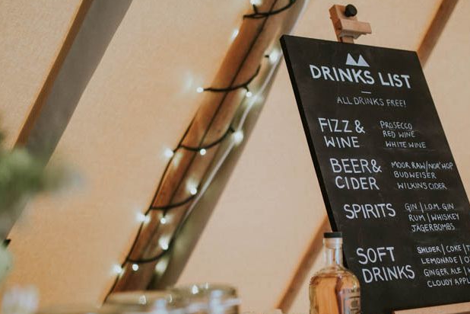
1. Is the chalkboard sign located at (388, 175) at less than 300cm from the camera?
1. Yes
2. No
1
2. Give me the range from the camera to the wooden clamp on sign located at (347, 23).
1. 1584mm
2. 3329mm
1
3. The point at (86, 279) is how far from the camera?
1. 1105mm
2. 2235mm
2
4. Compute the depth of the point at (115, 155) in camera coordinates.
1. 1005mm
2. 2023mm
2
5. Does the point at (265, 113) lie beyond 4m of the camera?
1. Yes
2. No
2
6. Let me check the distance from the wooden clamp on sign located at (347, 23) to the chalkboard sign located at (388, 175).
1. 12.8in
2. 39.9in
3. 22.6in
1
